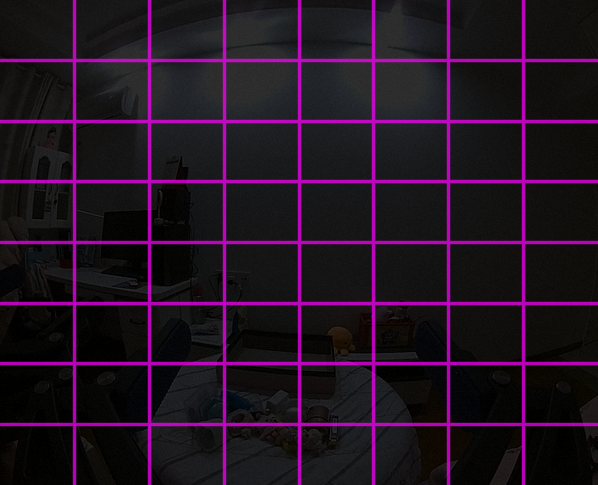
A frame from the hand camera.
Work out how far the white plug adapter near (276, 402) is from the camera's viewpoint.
It's 0.46 meters away.
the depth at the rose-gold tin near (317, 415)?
Roughly 0.41 meters.
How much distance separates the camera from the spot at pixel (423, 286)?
It's roughly 1.65 meters from the lens.
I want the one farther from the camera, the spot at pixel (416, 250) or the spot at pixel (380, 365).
The farther one is the spot at pixel (416, 250).
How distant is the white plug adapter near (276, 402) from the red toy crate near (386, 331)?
About 1.17 meters.
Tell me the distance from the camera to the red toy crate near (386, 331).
About 1.46 meters.
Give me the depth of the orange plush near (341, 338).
1.40 meters, roughly.
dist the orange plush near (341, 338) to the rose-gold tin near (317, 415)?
About 1.03 meters.
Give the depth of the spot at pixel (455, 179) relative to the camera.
1.62 meters from the camera.
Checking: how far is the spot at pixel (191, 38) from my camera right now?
The spot at pixel (191, 38) sits about 1.52 meters away.
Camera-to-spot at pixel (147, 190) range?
Depth: 1.79 meters.
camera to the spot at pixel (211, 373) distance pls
About 0.59 meters.
